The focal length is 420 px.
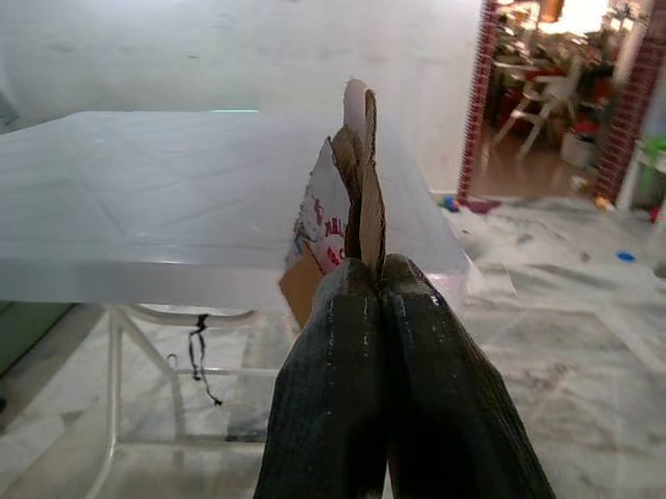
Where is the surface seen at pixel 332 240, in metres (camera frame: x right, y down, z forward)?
(0.000, -0.001, 0.137)

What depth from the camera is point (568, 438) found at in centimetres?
97.9

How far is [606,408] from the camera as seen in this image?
1061 mm

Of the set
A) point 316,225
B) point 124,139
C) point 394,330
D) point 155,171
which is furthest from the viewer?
point 124,139

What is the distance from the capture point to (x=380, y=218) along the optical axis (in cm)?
10.0

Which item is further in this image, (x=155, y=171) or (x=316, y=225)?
(x=155, y=171)

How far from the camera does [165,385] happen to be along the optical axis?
3.785ft

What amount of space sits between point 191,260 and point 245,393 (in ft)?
2.879

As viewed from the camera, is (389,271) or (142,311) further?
(142,311)

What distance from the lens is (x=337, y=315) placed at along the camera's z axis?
67 mm

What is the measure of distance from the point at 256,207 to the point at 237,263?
0.417 ft

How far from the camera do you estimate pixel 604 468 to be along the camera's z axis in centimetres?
91.0

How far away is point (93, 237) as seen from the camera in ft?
1.254

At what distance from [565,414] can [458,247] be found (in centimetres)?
92.2

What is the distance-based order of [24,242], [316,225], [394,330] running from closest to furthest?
[394,330] < [316,225] < [24,242]

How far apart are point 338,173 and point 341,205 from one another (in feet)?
0.035

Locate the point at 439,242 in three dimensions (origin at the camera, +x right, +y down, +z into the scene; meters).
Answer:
(0.098, -0.001, 0.379)

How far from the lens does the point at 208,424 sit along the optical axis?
1.029 m

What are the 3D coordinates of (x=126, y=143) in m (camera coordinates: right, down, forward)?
(-0.382, -0.186, 0.786)

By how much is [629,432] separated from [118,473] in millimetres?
1168

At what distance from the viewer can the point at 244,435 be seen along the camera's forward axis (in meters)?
1.001
